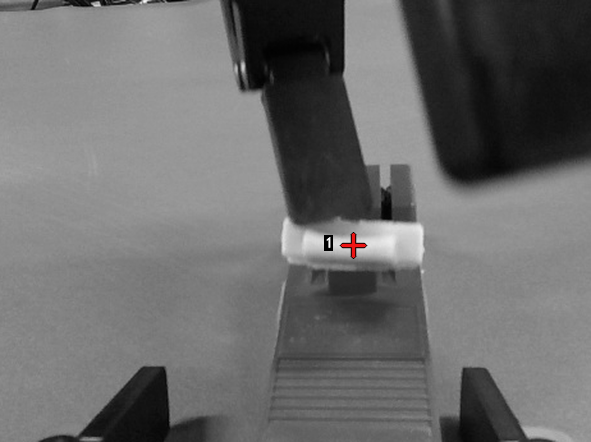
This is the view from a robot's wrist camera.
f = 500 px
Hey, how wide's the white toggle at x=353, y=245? 1.3cm
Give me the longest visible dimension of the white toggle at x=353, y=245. 3.7cm
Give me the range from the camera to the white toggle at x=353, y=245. 12.7cm
